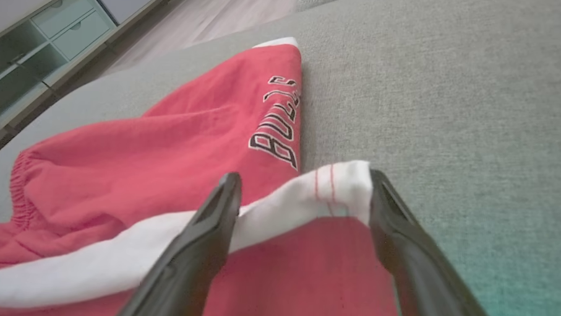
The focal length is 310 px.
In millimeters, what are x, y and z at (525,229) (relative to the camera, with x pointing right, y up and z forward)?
(82, -24, 96)

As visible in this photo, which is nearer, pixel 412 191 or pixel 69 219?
pixel 412 191

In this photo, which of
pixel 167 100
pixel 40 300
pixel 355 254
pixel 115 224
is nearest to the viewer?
pixel 355 254

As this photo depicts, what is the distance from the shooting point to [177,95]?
0.725 ft

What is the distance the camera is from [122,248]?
0.131 meters

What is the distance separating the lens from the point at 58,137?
22.0 centimetres

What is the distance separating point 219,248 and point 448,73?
5.72 inches

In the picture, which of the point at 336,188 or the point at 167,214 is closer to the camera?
the point at 336,188

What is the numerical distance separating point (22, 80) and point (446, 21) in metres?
2.216

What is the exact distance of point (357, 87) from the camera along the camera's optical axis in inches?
7.03

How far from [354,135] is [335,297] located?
0.259 ft

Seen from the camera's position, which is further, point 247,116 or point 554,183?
point 247,116

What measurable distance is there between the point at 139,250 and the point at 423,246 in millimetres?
109

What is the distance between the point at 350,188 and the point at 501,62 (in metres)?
0.115

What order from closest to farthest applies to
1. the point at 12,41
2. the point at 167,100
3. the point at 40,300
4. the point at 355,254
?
the point at 355,254
the point at 40,300
the point at 167,100
the point at 12,41

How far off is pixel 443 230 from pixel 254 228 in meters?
0.069

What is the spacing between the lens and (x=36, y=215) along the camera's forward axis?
0.195 meters

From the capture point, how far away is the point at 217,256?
8.4 centimetres

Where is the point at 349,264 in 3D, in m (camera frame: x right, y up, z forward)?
(0.026, -0.040, 0.113)

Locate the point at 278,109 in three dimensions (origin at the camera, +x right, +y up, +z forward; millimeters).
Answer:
(-1, 25, 158)

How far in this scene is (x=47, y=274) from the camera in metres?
0.137

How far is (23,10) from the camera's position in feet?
6.361

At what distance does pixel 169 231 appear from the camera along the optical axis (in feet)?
0.418
